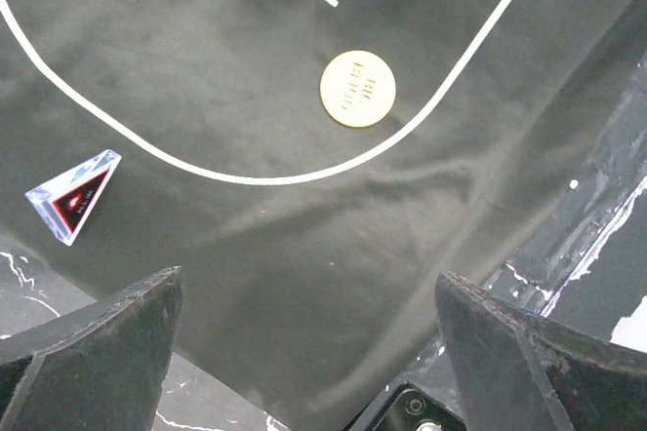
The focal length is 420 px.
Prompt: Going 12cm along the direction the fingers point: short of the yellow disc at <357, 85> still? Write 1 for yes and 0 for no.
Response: 1

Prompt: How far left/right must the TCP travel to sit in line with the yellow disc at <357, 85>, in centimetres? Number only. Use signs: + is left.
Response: -3.2

